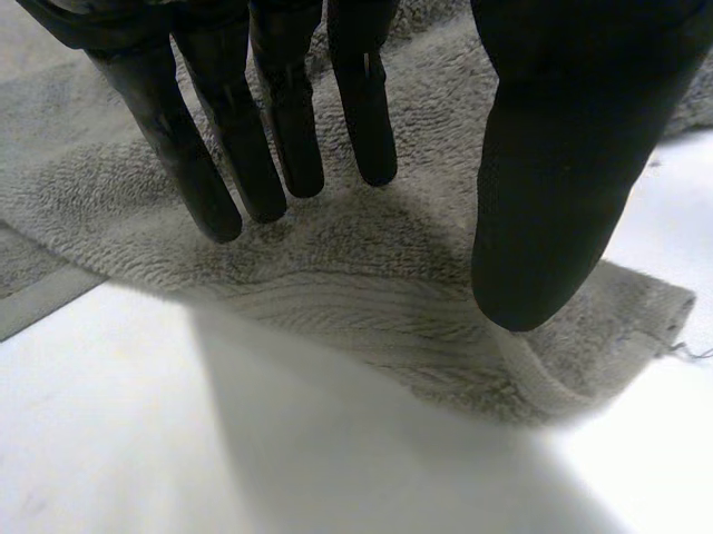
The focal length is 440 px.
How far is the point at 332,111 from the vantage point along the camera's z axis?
17.9 centimetres

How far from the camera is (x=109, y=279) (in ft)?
0.587

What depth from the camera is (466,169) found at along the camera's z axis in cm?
16.7

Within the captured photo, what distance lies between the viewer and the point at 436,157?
0.171m

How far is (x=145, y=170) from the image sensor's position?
0.189 metres

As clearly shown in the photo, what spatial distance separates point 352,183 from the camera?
17.3cm

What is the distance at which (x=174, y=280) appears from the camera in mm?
168
